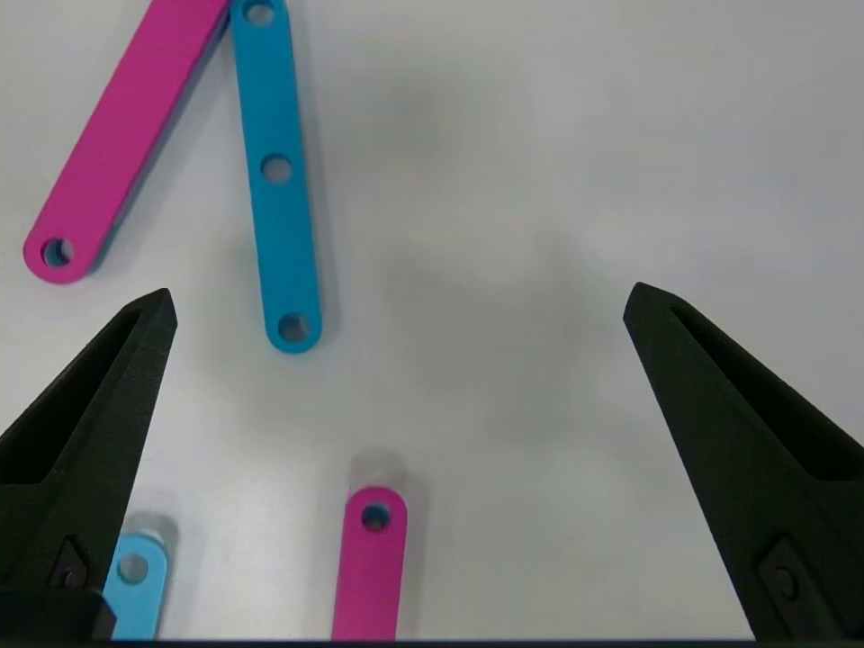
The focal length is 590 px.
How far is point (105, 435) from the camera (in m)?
0.089
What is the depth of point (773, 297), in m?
0.206
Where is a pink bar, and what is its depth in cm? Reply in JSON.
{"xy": [145, 120], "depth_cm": 17.8}
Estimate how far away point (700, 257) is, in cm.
20.4
